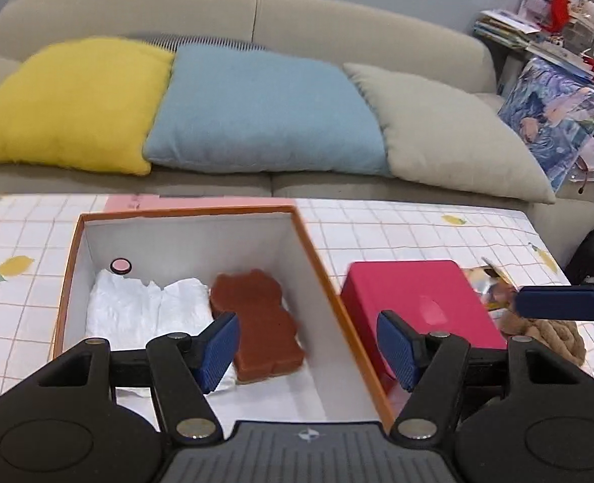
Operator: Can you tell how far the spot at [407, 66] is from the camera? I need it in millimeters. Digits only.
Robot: 1208
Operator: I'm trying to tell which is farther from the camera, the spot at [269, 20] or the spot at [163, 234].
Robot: spot at [269, 20]
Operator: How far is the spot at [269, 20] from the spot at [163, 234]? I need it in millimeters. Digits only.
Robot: 1002
